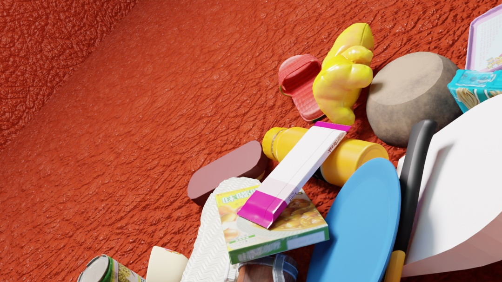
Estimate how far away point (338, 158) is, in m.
0.657
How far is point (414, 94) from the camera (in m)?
0.630
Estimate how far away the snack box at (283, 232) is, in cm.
61.0
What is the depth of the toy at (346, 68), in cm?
74.3
